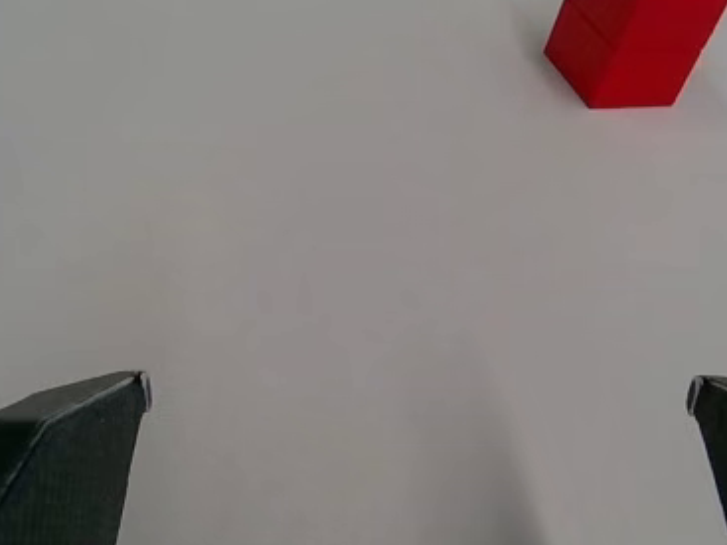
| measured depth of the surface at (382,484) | 4.9 in |
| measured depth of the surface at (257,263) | 6.2 in |
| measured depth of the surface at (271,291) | 6.0 in |
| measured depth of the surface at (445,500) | 4.9 in |
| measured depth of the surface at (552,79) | 9.2 in |
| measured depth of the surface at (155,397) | 5.0 in |
